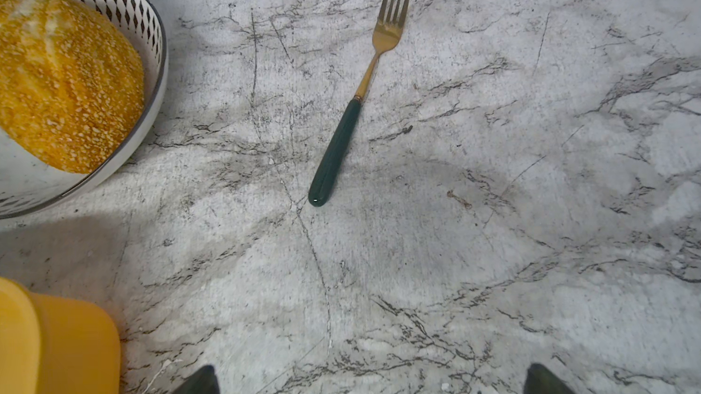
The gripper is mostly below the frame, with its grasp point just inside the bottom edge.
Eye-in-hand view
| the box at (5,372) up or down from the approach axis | down |
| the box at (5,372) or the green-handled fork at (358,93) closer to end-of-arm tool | green-handled fork |
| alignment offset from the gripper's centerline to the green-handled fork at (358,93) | left 1.4 cm / up 5.0 cm |
